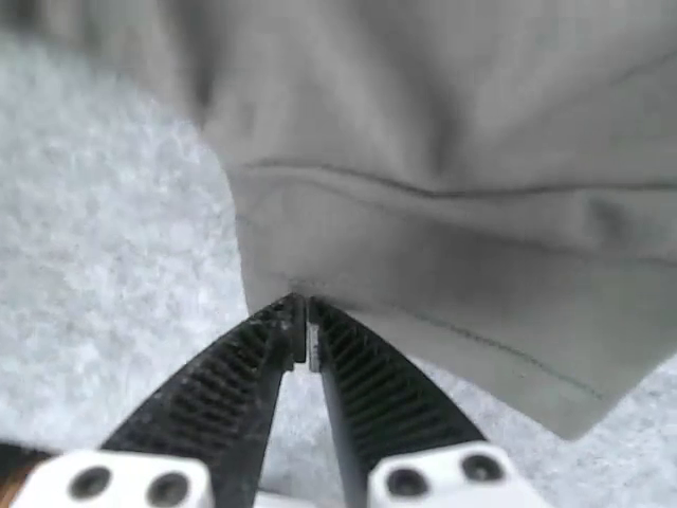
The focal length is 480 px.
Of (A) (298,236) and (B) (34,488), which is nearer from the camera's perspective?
(B) (34,488)

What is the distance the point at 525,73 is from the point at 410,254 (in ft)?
0.165

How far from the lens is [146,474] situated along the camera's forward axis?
0.072 metres

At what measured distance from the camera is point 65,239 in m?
0.133

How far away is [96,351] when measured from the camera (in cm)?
15.9

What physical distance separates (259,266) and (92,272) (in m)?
0.050

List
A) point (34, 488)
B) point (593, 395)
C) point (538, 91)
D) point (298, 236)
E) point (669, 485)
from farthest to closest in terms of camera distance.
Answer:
point (669, 485), point (593, 395), point (298, 236), point (538, 91), point (34, 488)

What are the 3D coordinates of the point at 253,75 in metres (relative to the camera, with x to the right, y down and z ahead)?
(-0.017, -0.038, 0.105)

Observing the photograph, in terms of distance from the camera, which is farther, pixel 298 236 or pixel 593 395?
pixel 593 395

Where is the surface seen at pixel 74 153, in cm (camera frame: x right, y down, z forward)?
(-6.3, -2.3, 11.8)

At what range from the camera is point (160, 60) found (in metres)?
0.103

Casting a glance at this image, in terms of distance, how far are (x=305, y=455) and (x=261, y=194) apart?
4.38 inches

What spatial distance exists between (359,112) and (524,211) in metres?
0.047

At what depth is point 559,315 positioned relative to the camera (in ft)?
0.438

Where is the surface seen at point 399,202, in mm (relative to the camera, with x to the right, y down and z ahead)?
(16, -11, 119)

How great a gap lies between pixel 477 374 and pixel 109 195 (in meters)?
0.117

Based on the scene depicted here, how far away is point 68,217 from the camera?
129 mm

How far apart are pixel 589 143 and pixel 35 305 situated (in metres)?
0.160

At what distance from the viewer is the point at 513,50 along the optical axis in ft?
0.327

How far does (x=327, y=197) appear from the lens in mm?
120

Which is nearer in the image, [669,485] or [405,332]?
[405,332]

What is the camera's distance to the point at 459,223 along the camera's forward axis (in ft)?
0.398

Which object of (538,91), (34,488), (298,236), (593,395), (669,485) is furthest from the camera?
(669,485)
